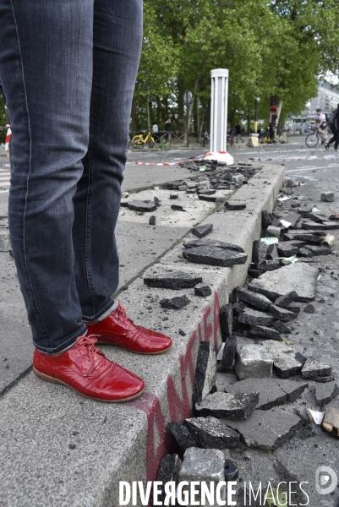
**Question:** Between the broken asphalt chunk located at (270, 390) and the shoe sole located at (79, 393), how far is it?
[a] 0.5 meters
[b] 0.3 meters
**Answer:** [a] 0.5 meters

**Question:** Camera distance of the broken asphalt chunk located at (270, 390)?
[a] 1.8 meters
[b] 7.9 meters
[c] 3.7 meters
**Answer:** [a] 1.8 meters

